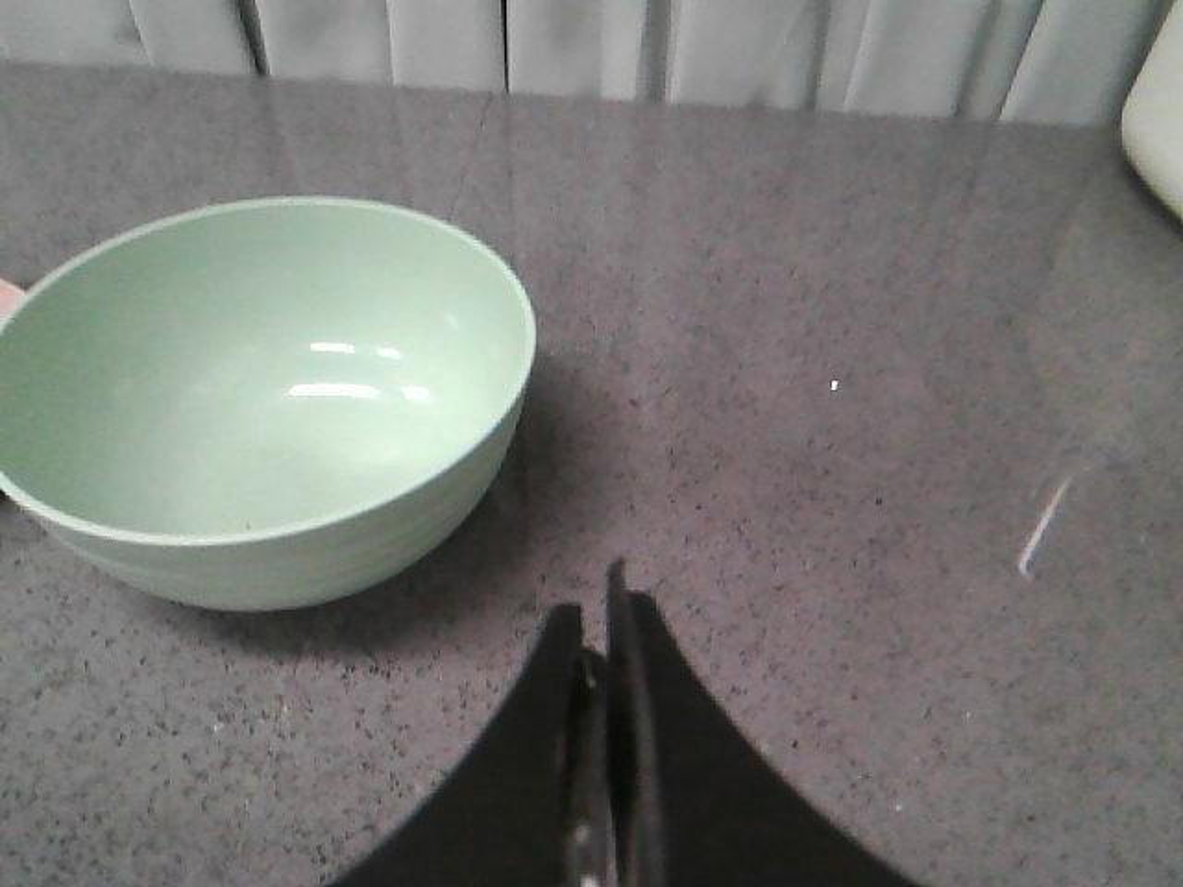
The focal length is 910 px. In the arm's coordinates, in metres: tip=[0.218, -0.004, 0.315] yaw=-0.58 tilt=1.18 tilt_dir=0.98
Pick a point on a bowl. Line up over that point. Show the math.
Bowl: pixel (261, 396)
Spot straight below the gripper: below the picture
Offset right in the picture ≈ -0.150 m
Offset up in the picture ≈ 0.253 m
Picture right, in the arm's axes = (cos(yaw), sin(yaw)) = (cos(-0.58), sin(-0.58)) = (0.836, -0.548)
Picture up, in the arm's axes = (-sin(yaw), cos(yaw)) = (0.548, 0.836)
Move = offset right * picture right + offset up * picture up = -0.150 * (0.836, -0.548) + 0.253 * (0.548, 0.836) = (0.013, 0.294) m
Goal = tip + move = (0.218, -0.004) + (0.013, 0.294) = (0.231, 0.290) m
Distance to move = sqrt(0.013^2 + 0.294^2) = 0.294 m
Already lined up (within 0.02 m)? 0.294 >= 0.02, so no
